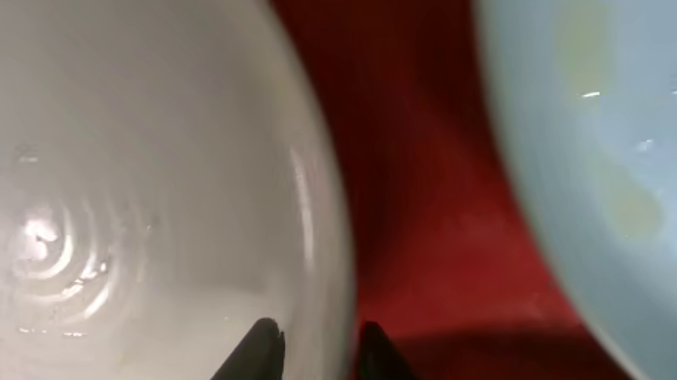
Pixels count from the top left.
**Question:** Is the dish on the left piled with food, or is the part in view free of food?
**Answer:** The part of the left dish in view is free of food.

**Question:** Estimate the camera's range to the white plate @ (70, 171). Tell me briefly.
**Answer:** Its depth is about 115 mm.

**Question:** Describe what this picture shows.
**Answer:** A close-up shows a shiny whitish dish on the left and a pale blue dish with yellowish-green patches on the right, over a red surface, with dark gripper fingertips at the bottom edge.

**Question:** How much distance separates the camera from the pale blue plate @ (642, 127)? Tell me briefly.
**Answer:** About 84 mm.

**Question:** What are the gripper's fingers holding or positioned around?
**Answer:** The rim of the whitish dish

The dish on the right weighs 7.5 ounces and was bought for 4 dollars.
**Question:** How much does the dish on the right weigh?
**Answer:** The dish on the right weighs 7.5 ounces.

